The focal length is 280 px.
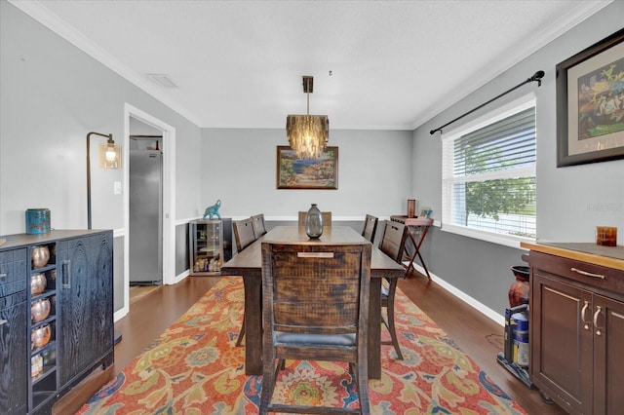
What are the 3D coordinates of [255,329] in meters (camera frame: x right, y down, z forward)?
(-0.37, 0.81, 1.88)

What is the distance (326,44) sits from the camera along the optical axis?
7.84 ft

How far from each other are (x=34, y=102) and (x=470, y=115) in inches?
157

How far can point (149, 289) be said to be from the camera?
3.76m

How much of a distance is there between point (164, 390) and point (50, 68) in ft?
7.85

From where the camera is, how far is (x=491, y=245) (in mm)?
2912

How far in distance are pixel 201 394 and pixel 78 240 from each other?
48.1 inches

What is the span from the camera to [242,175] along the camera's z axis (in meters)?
5.08

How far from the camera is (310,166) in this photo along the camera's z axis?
5.04 meters

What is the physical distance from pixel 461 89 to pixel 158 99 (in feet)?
12.1

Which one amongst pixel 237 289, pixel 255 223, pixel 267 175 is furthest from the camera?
pixel 267 175

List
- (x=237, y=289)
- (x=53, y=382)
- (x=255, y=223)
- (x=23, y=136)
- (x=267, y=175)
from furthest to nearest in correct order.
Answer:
1. (x=267, y=175)
2. (x=237, y=289)
3. (x=255, y=223)
4. (x=23, y=136)
5. (x=53, y=382)

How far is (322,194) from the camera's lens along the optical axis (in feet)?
16.7

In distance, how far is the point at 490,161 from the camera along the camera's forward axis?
304 cm

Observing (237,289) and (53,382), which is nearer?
(53,382)

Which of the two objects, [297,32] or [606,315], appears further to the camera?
[297,32]

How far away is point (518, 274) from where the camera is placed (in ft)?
7.20

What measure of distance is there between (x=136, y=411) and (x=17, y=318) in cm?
78

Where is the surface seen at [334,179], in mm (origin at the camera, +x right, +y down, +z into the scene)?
(409, -496, 5078)

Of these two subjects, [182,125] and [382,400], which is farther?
[182,125]

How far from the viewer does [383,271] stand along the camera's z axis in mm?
1556

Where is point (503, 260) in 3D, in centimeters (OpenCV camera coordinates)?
(184, 51, 273)

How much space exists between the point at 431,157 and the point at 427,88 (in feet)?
4.13
